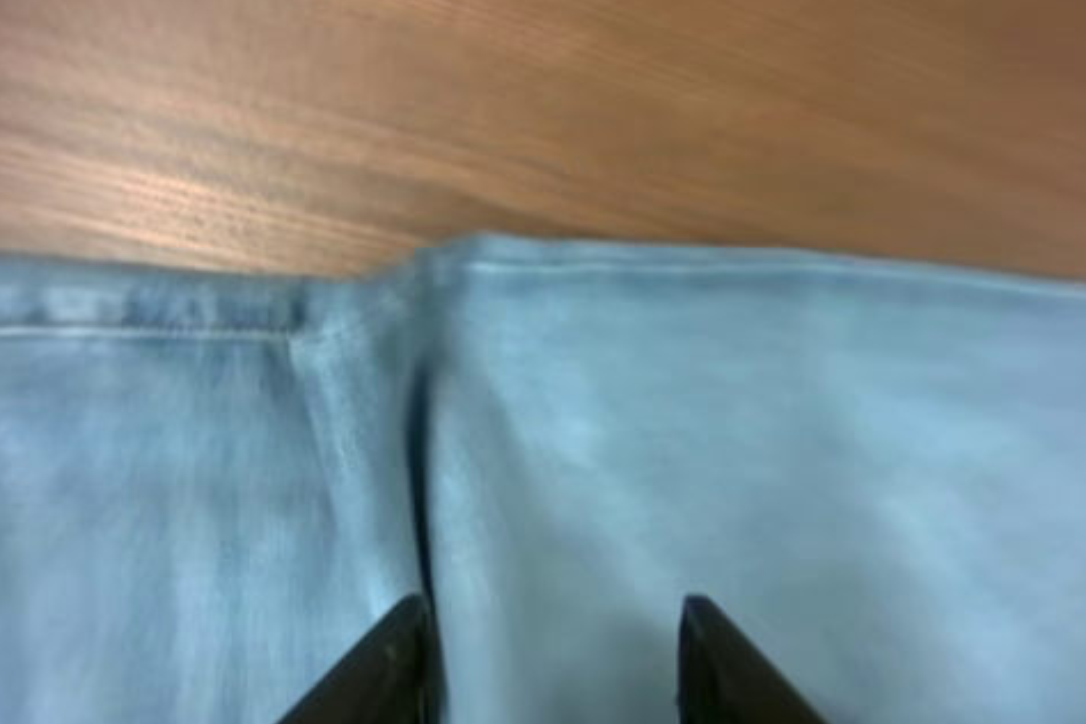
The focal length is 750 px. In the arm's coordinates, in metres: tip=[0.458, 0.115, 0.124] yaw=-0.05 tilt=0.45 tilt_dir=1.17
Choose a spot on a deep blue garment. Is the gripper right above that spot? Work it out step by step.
Deep blue garment: at (951, 461)
Where the gripper would land: (489, 469)
Gap right in the image ≈ 0.156 m
Gap up in the image ≈ -0.001 m
Image right, in the arm's axes = (cos(yaw), sin(yaw)) = (cos(-0.05), sin(-0.05)) = (0.999, -0.050)
Image up, in the arm's axes = (-sin(yaw), cos(yaw)) = (0.050, 0.999)
Move = gap right · image right + gap up · image up = 0.156 · (0.999, -0.050) + (-0.001) · (0.050, 0.999) = (0.156, -0.009) m
New position = tip + move = (0.458, 0.115) + (0.156, -0.009) = (0.614, 0.106) m
Distance to move = √(0.156² + (-0.009)²) = 0.156 m
Lined up (within 0.02 m)? 0.156 ≥ 0.02, so no
